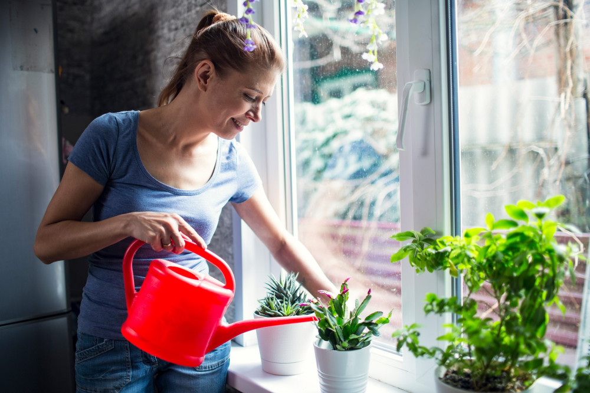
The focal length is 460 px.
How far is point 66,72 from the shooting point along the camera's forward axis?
7.71ft

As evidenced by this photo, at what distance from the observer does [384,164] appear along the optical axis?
1.20 m

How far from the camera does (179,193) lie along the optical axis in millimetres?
1131

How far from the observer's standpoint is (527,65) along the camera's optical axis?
0.92 m

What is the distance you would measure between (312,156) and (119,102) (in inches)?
47.3

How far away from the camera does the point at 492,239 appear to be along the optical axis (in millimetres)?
696

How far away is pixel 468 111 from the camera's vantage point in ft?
3.31

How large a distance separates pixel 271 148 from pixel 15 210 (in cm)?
79

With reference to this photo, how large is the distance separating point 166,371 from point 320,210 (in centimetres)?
63

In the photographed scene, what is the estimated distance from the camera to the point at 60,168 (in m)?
1.45

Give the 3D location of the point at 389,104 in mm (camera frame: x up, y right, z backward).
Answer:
(238, 245, -1181)

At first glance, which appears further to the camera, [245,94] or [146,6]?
[146,6]

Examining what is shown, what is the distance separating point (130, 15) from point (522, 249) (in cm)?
193

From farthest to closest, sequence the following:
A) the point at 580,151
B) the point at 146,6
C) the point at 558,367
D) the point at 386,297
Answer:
1. the point at 146,6
2. the point at 386,297
3. the point at 580,151
4. the point at 558,367

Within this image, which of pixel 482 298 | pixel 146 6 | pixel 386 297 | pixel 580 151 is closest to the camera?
pixel 580 151

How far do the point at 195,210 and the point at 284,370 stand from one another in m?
0.49

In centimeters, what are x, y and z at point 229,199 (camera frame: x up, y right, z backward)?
(-1, -19, -131)

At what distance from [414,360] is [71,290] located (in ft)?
5.18

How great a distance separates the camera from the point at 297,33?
145 centimetres

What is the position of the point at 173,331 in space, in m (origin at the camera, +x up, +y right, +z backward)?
(-0.26, -0.23, -0.87)

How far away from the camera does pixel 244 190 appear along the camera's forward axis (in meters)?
1.29

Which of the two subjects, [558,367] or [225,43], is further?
[225,43]

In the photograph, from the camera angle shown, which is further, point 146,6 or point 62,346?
point 146,6
